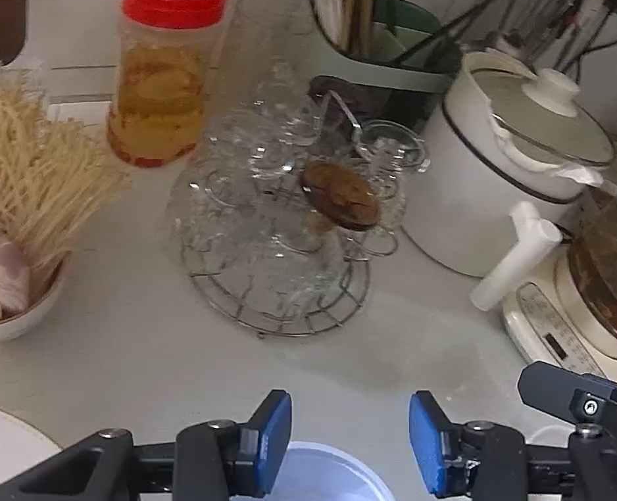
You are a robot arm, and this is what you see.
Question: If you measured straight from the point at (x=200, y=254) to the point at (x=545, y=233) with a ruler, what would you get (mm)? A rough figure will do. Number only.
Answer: 289

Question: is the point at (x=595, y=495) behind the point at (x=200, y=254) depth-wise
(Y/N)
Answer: N.

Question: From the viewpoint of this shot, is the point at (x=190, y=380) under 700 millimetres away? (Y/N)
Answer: Y.

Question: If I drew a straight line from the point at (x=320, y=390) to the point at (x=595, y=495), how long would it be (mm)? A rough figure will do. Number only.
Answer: 315

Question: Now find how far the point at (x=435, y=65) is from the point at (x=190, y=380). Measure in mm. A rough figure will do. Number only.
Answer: 401

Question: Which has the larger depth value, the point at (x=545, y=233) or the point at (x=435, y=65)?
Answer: point at (x=435, y=65)

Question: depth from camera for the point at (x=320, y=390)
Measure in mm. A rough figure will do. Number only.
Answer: 370

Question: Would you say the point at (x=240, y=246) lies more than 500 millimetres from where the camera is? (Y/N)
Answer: N.

